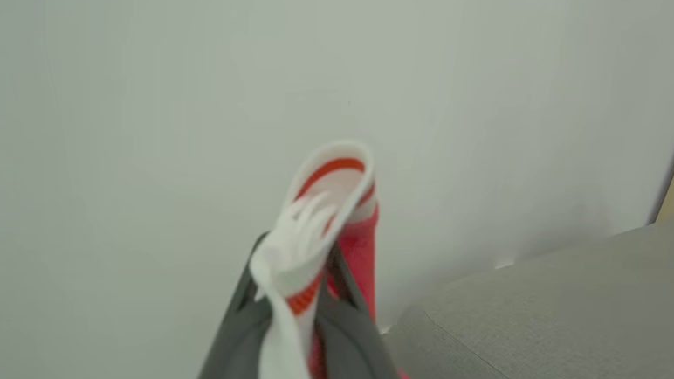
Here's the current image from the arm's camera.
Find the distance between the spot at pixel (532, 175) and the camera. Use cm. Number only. 112.1
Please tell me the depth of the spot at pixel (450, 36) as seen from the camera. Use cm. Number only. 81.4
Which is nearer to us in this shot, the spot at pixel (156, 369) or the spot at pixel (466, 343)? spot at pixel (466, 343)
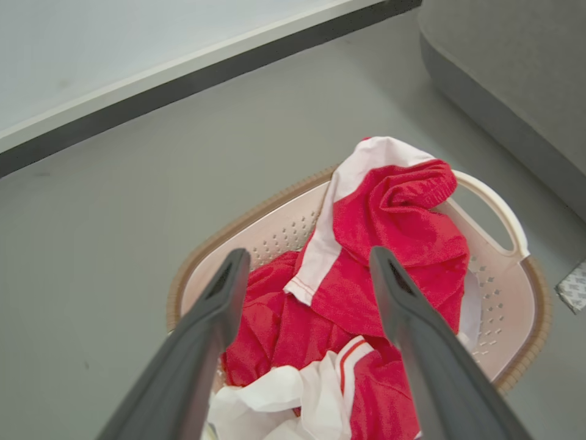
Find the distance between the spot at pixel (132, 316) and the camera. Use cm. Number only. 39.2
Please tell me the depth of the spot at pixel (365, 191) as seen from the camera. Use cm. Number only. 29.9
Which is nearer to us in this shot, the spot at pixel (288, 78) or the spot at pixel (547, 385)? spot at pixel (547, 385)
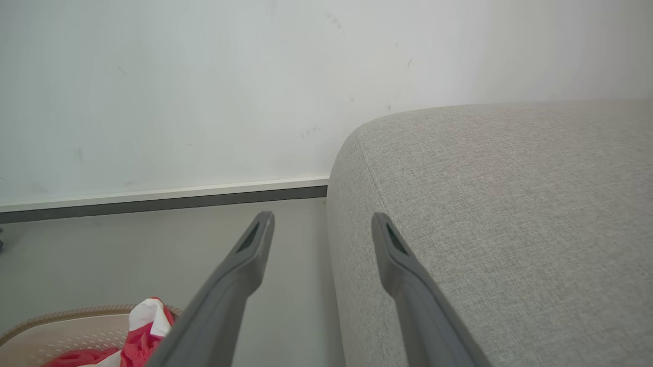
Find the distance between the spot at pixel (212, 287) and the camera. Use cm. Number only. 7.1
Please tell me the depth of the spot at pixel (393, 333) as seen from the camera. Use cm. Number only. 16.8
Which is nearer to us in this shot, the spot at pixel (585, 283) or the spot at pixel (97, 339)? spot at pixel (585, 283)
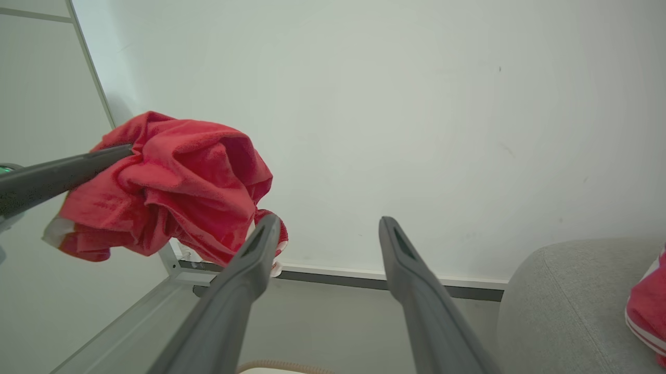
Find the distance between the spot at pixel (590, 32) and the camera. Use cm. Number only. 41.7
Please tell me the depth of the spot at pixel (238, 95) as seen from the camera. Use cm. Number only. 69.6
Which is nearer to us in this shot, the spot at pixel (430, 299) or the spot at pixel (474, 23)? spot at pixel (430, 299)
